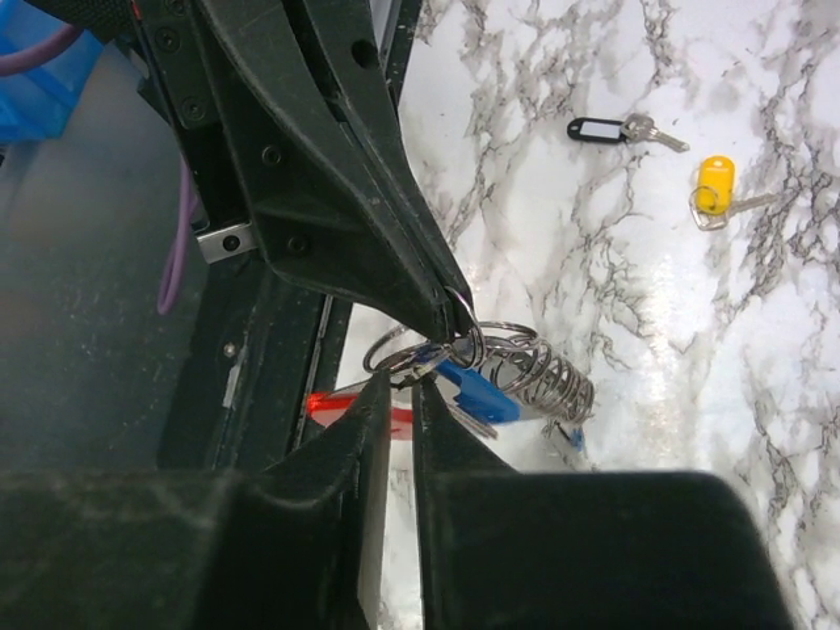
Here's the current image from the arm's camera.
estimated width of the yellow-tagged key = 0.02 m
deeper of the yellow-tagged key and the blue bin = the blue bin
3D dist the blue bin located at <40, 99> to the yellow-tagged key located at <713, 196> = 0.72 m
